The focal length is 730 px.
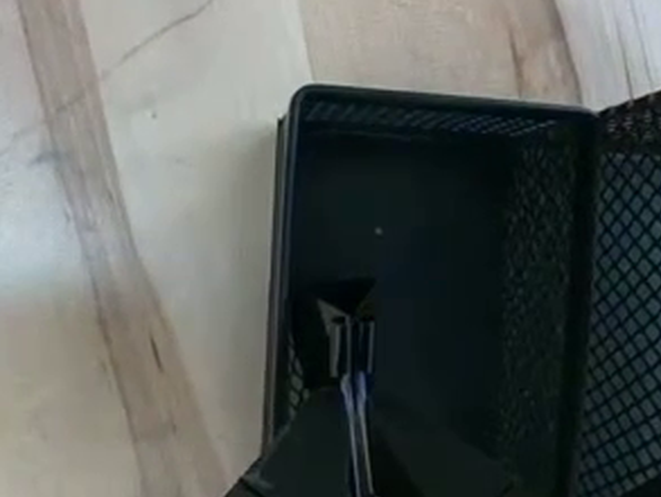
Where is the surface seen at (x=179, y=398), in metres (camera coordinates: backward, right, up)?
(-0.155, -0.033, -0.032)

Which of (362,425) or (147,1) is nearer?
(362,425)

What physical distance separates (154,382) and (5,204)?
0.048 m

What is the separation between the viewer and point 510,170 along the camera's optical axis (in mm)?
161

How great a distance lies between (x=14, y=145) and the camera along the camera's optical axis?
0.150 m

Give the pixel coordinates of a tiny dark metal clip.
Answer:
(348, 355)

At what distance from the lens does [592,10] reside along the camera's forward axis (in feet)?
0.545

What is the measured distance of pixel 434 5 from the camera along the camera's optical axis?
0.529ft

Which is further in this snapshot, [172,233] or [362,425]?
[172,233]

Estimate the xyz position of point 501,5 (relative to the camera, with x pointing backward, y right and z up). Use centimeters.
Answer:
(-16.3, 3.7, 5.2)

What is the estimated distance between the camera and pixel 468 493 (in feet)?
0.241

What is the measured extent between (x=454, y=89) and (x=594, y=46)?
0.108 feet

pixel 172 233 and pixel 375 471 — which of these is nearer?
pixel 375 471

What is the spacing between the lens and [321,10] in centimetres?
15.8

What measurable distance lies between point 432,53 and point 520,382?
0.240 ft

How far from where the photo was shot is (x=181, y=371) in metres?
0.155

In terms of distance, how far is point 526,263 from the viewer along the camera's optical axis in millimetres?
158
